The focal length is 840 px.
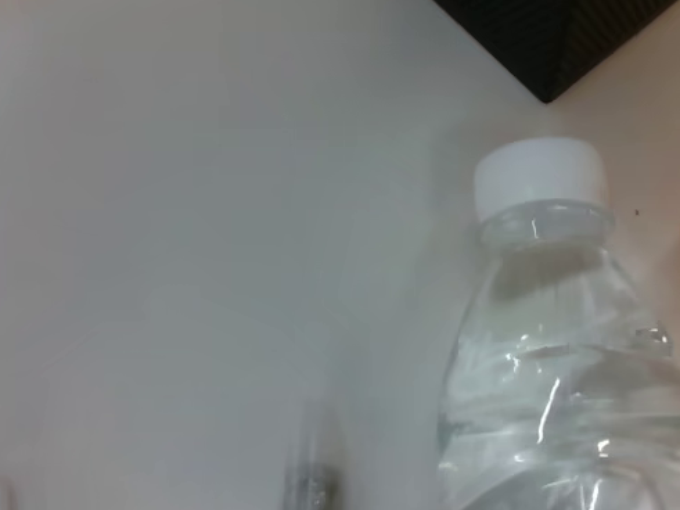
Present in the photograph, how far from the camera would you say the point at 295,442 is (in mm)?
218

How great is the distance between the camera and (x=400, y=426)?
0.217m

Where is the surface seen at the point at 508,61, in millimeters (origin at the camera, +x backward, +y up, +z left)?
(-247, 57, -50)

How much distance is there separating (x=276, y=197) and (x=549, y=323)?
97 mm

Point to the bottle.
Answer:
(572, 401)

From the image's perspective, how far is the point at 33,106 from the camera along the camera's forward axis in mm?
261

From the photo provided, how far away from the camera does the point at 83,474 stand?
0.722ft

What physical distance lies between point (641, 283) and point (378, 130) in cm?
8.6

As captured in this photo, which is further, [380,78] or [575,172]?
[380,78]

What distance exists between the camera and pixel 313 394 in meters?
0.222

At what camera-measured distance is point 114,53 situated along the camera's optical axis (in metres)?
0.265

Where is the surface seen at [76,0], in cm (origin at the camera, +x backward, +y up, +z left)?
(-27.4, 8.0, 8.3)

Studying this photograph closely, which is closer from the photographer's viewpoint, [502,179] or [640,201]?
[502,179]

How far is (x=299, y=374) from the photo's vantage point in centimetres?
22.4

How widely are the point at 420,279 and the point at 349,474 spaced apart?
0.056 m

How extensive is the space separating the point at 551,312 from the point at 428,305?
0.054m

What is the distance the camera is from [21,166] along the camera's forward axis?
0.834 ft

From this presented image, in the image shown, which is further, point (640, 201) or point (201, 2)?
point (201, 2)
